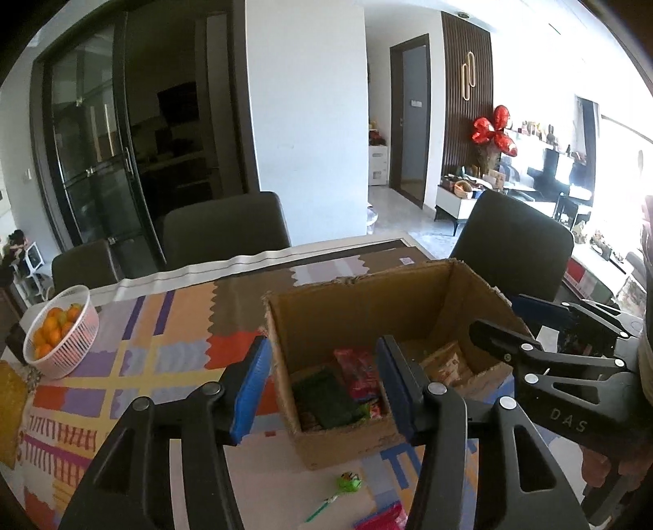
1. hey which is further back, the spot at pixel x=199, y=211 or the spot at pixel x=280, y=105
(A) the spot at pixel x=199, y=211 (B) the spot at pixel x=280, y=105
B
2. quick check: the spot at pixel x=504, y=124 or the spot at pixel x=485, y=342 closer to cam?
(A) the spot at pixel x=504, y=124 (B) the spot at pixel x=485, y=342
B
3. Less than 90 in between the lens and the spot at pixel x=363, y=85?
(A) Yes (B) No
A
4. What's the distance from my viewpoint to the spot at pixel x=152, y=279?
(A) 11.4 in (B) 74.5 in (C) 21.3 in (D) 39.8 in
C
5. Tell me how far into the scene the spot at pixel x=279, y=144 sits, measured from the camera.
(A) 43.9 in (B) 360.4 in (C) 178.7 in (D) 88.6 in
A
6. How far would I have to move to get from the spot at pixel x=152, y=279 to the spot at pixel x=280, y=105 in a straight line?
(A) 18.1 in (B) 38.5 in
B
